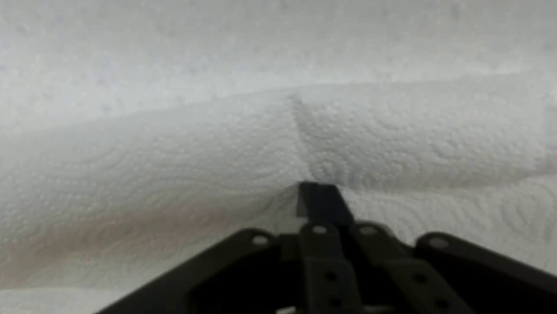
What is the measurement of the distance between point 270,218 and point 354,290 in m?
0.074

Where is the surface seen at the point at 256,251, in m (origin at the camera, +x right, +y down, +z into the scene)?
(-0.006, 0.025, 0.114)

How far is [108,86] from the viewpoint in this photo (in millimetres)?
159

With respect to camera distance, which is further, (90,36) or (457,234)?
(457,234)

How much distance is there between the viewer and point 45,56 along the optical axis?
0.503ft

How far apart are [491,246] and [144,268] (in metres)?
0.139

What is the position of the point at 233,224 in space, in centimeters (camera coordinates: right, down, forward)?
(-1.7, 2.6, 16.4)

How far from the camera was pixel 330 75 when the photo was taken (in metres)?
0.162

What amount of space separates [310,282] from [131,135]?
8.8cm

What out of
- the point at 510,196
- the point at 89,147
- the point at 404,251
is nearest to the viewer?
the point at 404,251

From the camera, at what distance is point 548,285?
108mm

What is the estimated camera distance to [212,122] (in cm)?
15.1

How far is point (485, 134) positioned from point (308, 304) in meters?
0.103

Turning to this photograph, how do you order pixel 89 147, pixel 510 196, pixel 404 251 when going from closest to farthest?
pixel 404 251 → pixel 89 147 → pixel 510 196

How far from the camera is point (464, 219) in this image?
17.3 cm

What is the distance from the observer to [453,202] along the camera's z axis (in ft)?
0.562

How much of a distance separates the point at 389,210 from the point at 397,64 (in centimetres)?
5.5

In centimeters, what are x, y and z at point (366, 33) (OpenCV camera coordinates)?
(3.1, -4.4, 15.8)

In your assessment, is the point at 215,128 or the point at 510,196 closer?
the point at 215,128

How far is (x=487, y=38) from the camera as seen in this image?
0.161m

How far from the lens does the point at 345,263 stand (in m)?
0.105
